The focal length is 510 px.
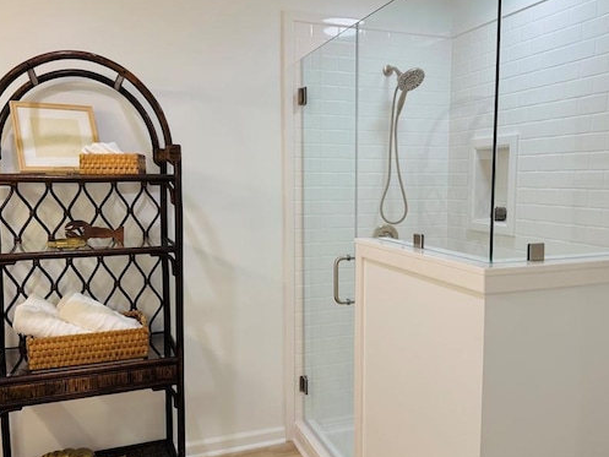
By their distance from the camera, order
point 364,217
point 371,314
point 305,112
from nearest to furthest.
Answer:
point 371,314 → point 364,217 → point 305,112

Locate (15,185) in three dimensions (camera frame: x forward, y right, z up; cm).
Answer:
(208, -115, 17)

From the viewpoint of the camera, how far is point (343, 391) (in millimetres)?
2243

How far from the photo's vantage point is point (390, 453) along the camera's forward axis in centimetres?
163

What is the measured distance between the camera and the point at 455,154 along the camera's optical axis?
173cm

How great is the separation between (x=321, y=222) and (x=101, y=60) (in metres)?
1.16

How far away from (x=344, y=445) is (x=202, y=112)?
5.23 ft

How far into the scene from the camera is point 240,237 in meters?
2.48

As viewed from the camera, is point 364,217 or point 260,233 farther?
point 260,233

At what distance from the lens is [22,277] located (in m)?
2.20

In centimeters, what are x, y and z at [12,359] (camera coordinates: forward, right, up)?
(202, -113, -51)

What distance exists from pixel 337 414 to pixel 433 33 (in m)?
1.64

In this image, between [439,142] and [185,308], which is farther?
[185,308]

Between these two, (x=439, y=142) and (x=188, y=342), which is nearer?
(x=439, y=142)

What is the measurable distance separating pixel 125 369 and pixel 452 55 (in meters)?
1.68

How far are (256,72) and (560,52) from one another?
1.30 m

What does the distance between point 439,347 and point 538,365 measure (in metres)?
0.24

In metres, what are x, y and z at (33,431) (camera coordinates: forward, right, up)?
(2.25, -1.17, -0.88)

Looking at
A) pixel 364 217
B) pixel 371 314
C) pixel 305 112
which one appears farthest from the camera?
pixel 305 112

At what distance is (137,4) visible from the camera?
7.32 ft

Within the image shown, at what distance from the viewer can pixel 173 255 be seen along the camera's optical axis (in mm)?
2278

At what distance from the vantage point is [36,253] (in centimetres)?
185

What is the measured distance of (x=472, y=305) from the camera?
3.95 ft
